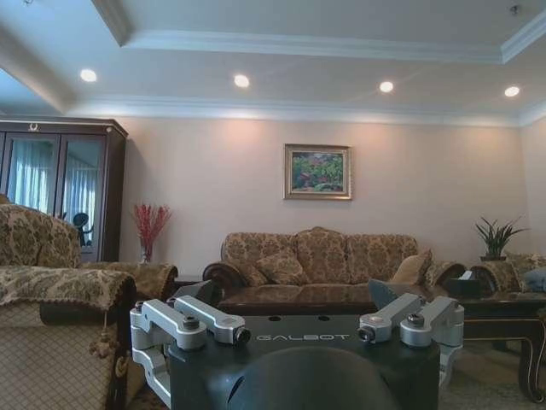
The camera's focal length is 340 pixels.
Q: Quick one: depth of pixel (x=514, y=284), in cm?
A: 238.8 centimeters.
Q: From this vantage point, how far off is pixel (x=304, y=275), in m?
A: 3.094 meters.
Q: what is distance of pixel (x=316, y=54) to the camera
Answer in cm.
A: 282.9 centimeters.
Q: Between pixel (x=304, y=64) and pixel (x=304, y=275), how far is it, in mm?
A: 1906 millimeters.
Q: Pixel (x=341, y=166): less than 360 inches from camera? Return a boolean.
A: True
